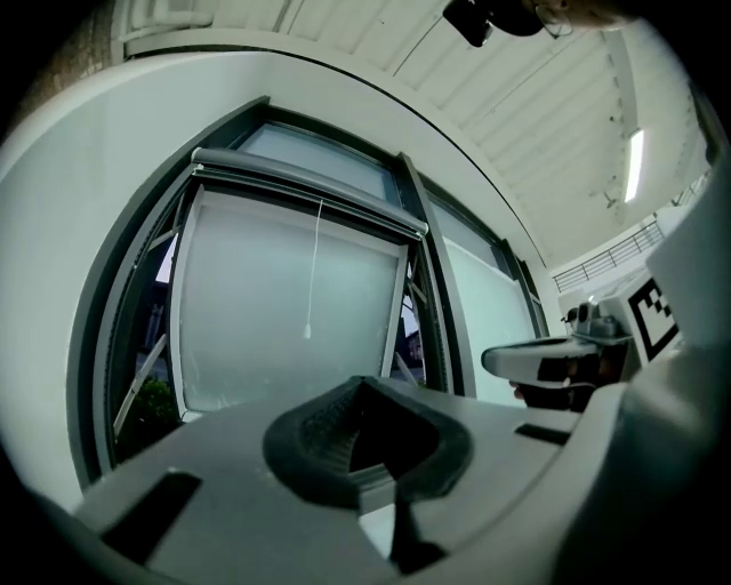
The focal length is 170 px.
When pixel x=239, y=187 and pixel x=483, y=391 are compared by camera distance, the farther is pixel x=483, y=391.
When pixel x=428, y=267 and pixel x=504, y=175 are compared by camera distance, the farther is pixel x=504, y=175.
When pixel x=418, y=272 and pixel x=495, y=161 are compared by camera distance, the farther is pixel x=495, y=161.
